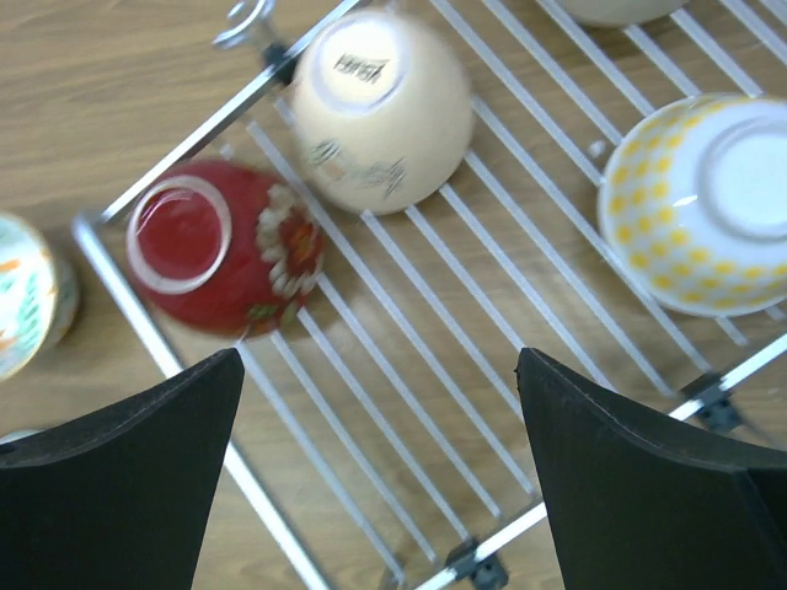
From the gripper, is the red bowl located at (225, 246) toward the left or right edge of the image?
Left.
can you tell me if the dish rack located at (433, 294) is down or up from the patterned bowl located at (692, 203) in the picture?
Down.
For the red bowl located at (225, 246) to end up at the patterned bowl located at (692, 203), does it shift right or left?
Right.
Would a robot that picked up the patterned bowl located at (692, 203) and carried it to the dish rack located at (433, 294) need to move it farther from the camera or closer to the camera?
Farther.
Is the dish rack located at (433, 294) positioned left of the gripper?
No.
